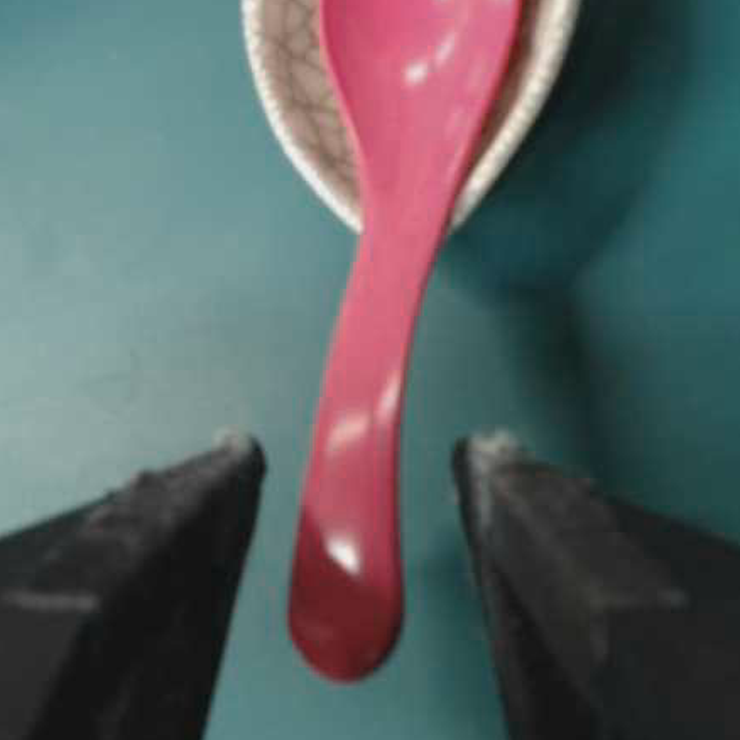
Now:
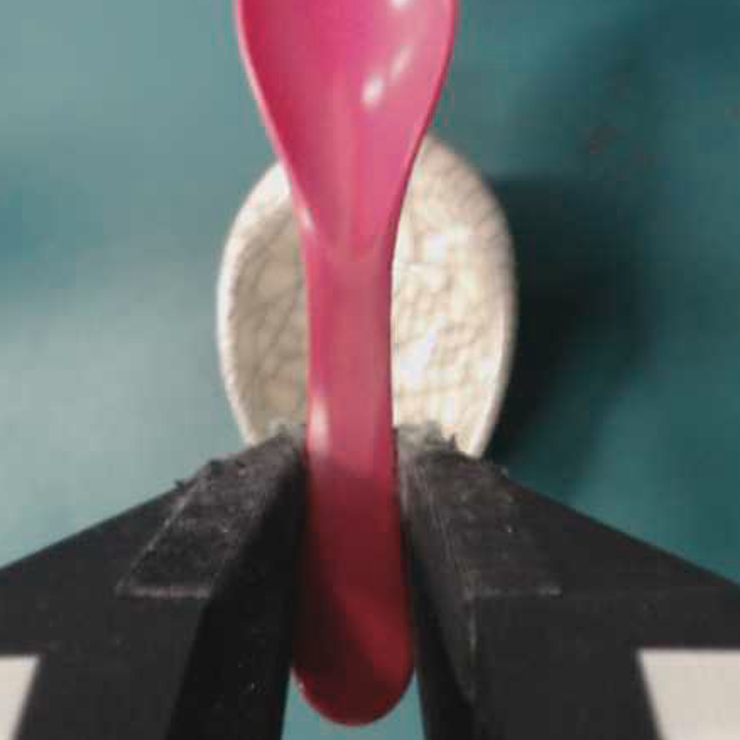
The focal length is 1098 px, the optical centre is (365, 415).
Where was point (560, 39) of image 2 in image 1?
out of view
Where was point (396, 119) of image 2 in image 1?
moved
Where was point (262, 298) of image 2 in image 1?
out of view
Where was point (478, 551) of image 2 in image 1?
on the gripper
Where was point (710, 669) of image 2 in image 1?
on the gripper
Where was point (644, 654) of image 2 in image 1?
on the gripper
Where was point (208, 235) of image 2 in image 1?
out of view
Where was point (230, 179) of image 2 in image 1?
out of view
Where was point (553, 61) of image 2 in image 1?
out of view
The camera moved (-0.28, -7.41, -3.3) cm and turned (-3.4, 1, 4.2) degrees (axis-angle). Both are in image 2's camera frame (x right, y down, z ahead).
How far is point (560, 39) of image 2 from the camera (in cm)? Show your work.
Match in image 1: out of view, so can't triangulate
Depth by eye ≈ 25.2 cm
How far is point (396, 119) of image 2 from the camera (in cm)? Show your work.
Match in image 1: it moved, so can't triangulate
Depth by eye ≈ 16.8 cm
